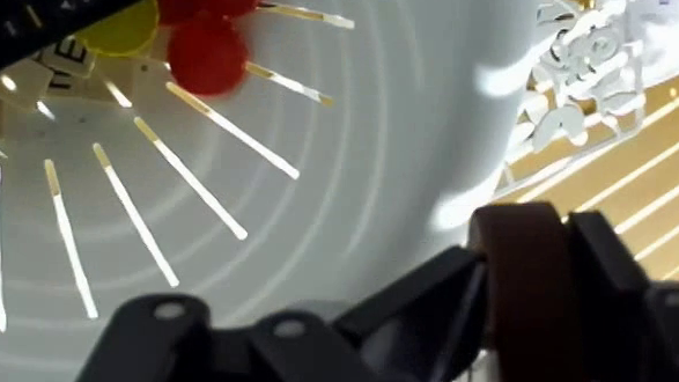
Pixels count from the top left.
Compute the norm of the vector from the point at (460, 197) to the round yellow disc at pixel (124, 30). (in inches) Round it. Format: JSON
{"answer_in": 5}

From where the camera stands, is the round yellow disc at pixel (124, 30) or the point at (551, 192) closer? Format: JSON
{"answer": "round yellow disc at pixel (124, 30)"}

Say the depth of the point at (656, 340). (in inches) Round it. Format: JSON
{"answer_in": 5}

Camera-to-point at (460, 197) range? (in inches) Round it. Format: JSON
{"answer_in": 10}

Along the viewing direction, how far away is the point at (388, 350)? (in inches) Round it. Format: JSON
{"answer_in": 5}

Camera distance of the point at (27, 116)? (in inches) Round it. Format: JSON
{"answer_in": 12}

